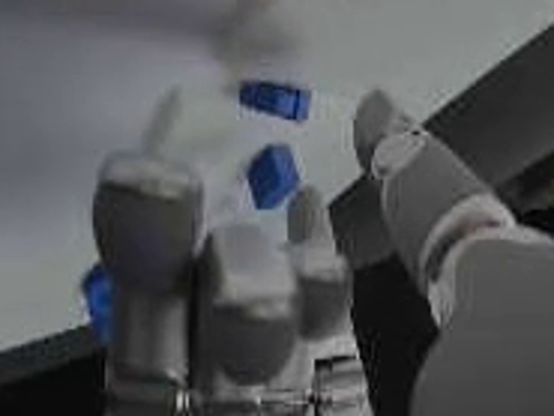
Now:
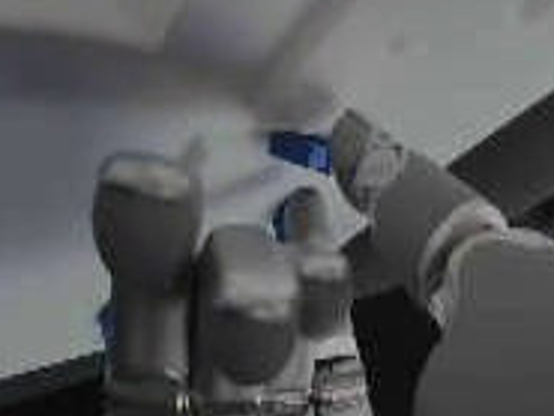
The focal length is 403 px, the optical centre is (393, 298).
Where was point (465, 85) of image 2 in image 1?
[430, 35]
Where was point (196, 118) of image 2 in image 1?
[170, 66]
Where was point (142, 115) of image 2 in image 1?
[119, 63]
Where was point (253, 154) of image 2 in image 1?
[226, 106]
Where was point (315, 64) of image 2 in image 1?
[280, 11]
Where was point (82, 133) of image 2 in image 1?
[63, 81]
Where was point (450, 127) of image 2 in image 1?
[423, 82]
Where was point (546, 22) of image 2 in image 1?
out of view
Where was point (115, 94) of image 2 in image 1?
[94, 41]
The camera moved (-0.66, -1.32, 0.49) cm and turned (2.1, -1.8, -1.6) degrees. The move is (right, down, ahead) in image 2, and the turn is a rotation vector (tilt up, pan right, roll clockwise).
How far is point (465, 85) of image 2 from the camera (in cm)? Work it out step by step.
Same point in image 1: (430, 35)
Lens distortion: too large to triangulate
Estimated depth ≈ 15.5 cm
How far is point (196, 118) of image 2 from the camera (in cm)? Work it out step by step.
Same point in image 1: (170, 66)
Lens distortion: too large to triangulate
Estimated depth ≈ 10.4 cm
